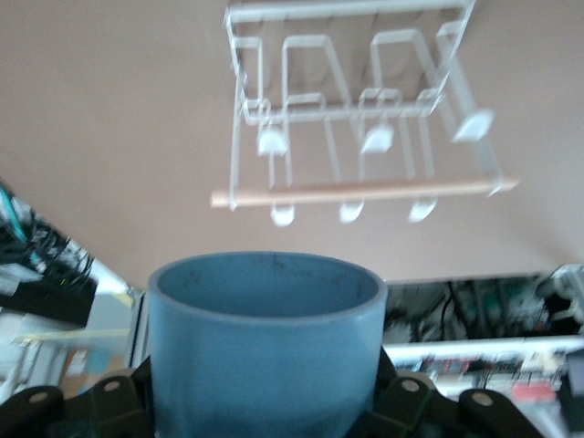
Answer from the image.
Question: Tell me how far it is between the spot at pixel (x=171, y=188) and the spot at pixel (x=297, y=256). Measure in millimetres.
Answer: 471 mm

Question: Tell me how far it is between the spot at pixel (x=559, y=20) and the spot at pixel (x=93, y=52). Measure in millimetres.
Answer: 475 mm

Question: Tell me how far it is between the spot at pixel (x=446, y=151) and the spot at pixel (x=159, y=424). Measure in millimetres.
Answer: 514 mm

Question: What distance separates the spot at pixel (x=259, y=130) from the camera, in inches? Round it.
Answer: 18 in

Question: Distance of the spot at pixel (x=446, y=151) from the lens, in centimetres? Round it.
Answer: 51 cm

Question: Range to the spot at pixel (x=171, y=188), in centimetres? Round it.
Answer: 57 cm

